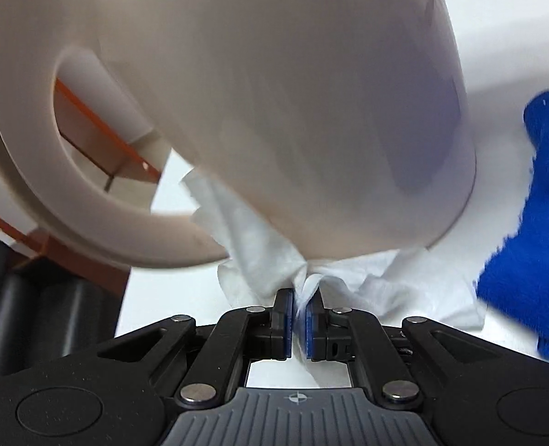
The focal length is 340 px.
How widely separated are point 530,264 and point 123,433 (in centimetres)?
20.2

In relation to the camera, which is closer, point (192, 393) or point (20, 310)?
point (192, 393)

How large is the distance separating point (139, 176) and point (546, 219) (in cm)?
235.8

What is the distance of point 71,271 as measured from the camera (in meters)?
1.347

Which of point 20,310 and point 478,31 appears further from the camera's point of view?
point 20,310

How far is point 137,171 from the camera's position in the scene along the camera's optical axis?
2.184 metres

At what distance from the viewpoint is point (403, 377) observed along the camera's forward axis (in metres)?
0.066

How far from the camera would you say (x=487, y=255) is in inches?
7.38

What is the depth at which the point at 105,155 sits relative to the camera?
2151 millimetres

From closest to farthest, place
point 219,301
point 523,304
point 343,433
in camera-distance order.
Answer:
point 343,433 < point 523,304 < point 219,301

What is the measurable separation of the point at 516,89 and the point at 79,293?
161.1 centimetres

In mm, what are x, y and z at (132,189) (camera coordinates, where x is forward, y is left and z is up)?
(2293, 1011, 232)

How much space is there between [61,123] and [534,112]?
2.488 meters

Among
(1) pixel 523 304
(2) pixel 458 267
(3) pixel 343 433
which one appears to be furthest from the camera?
(2) pixel 458 267

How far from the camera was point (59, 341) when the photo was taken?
121.6 cm

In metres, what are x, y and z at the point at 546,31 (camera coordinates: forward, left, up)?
(0.242, -0.295, 0.209)

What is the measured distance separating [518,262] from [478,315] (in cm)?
3.9

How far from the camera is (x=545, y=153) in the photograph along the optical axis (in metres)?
0.175

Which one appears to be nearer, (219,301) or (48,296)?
(219,301)

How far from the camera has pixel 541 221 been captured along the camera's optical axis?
0.166m

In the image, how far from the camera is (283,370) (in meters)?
0.226

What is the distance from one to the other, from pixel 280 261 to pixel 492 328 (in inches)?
5.23

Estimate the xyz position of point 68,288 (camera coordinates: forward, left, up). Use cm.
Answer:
(137.0, 95.4, -30.7)
